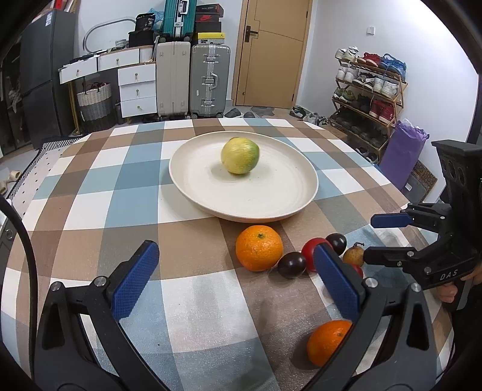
**The orange located at column 258, row 244 doesn't move, so does the plate located at column 282, row 183 have to travel farther from the camera or closer to the camera to get to it?**
closer

**Compared with 8 centimetres, is the orange located at column 258, row 244 narrower?**
yep

**Which way, up or down in the image, would the plate located at column 282, row 183 have to slide to end up at the orange located at column 258, row 244?**
down

